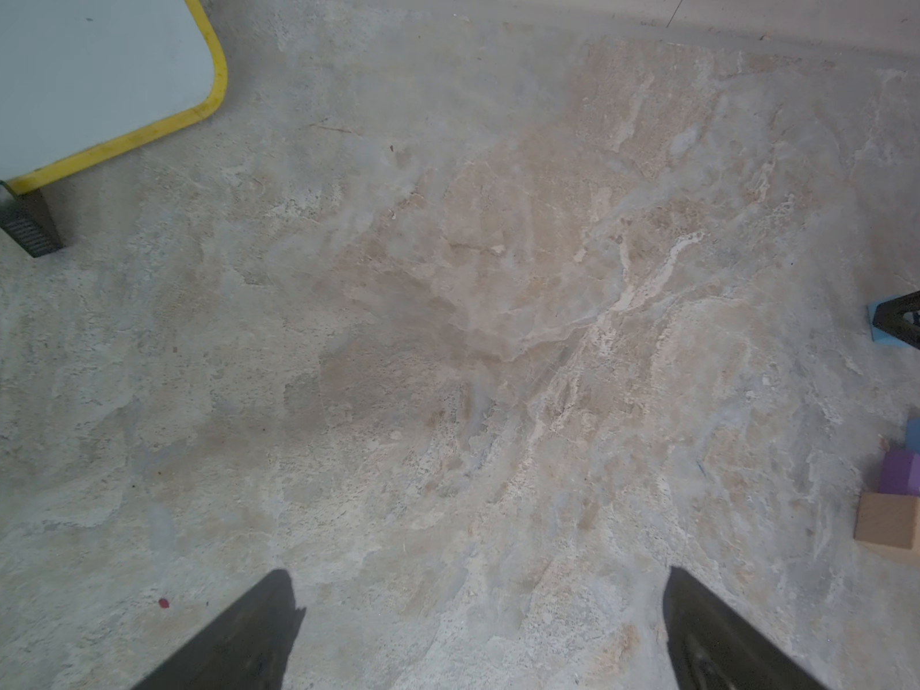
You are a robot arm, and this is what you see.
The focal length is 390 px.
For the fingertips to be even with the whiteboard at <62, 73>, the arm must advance 5.4 inches.
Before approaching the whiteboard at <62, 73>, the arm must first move 7.1 inches left and 4.6 inches up.
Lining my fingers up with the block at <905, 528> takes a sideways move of 9.2 inches right.
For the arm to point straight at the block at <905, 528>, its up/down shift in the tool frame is 3.3 inches down.
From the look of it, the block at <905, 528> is 8.4 inches from the camera.
